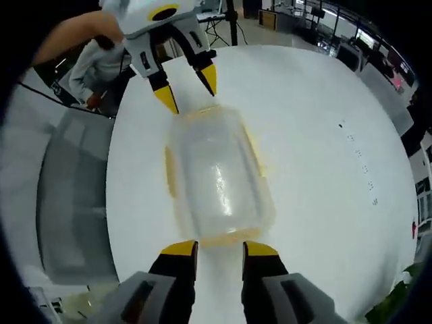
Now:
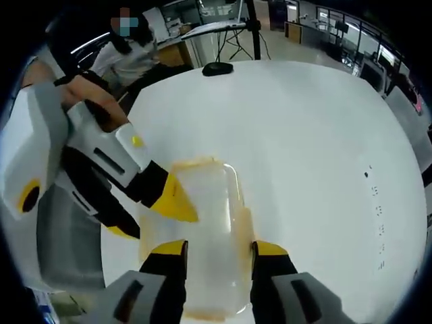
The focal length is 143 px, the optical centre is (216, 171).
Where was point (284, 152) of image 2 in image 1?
[271, 108]
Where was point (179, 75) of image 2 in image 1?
[167, 61]
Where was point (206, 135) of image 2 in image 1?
[206, 101]
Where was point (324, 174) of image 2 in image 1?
[306, 123]
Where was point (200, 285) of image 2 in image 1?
[225, 226]
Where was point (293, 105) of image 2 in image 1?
[273, 77]
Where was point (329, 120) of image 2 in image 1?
[304, 87]
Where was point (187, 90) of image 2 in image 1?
[179, 72]
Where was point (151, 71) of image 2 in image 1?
hidden
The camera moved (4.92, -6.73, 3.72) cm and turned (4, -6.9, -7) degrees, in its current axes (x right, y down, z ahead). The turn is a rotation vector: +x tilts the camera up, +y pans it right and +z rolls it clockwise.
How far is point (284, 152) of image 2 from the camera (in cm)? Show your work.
Same point in image 1: (271, 108)
Lens distortion: too large to triangulate
Estimated depth ≈ 22.5 cm
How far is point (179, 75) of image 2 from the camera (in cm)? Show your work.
Same point in image 1: (167, 61)
Lens distortion: too large to triangulate
Estimated depth ≈ 43.3 cm
